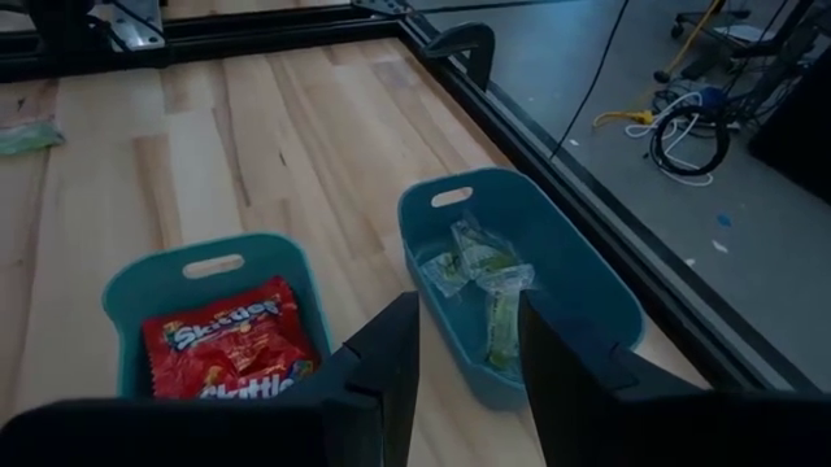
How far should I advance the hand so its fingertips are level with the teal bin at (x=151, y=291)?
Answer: approx. 11.4 cm
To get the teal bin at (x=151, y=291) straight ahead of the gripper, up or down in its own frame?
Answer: down
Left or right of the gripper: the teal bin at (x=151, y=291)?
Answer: left
